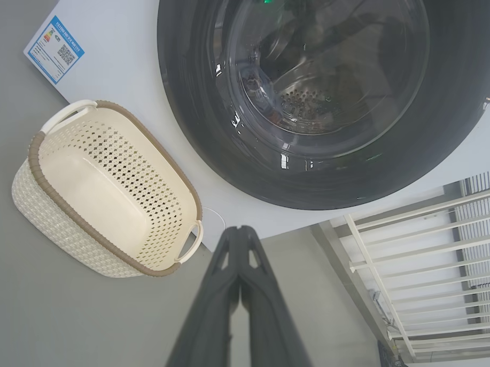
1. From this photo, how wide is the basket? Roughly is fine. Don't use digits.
Two hundred seventy-seven millimetres
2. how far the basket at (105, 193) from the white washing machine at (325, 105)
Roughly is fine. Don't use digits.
Four hundred forty-nine millimetres
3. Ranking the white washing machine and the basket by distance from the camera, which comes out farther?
The basket
